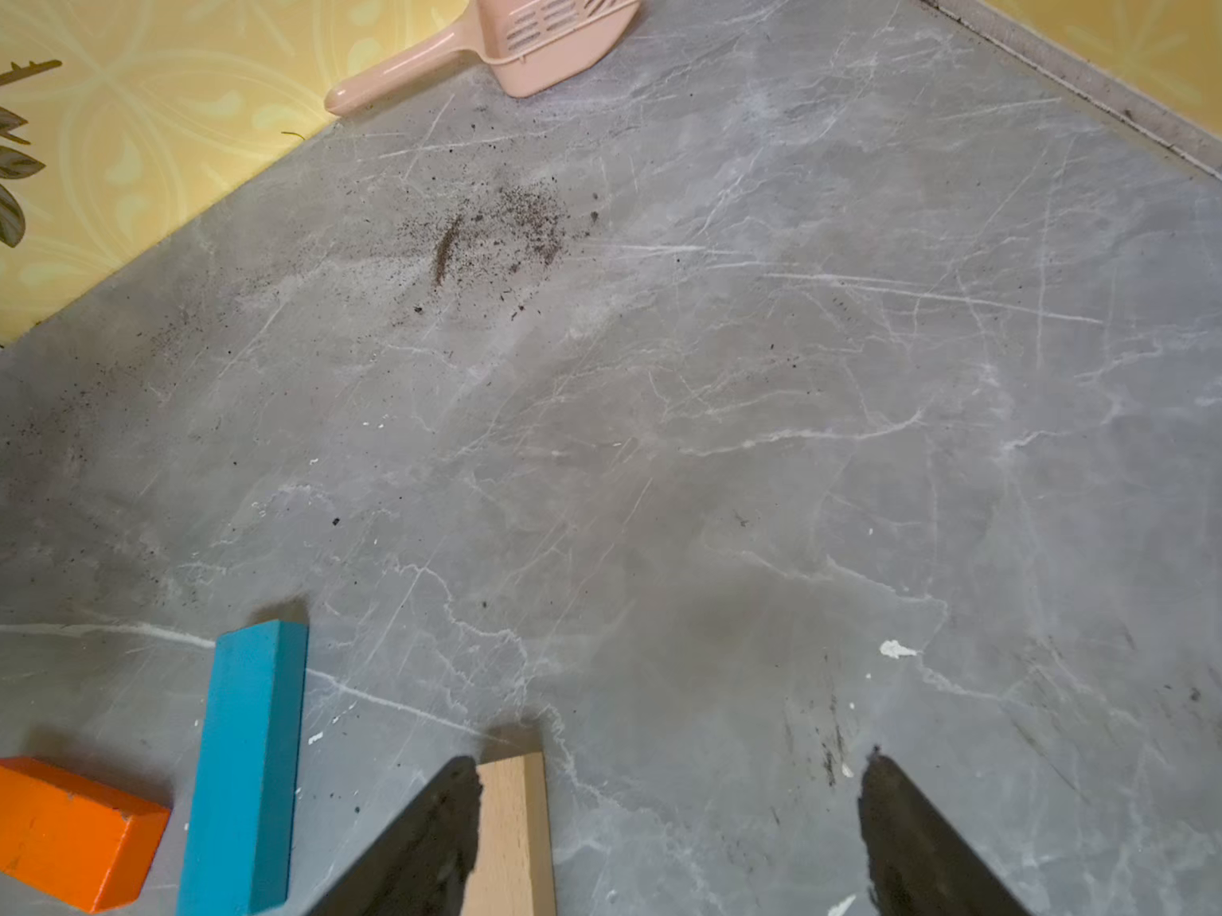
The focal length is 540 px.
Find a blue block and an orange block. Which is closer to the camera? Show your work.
Blue block: pixel (235, 880), depth: about 17.8 cm
Orange block: pixel (44, 824), depth: about 20.4 cm
Compare the depths: 17.8 < 20.4
Closer: blue block
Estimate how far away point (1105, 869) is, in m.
0.14
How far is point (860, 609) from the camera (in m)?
0.17
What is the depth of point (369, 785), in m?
0.19
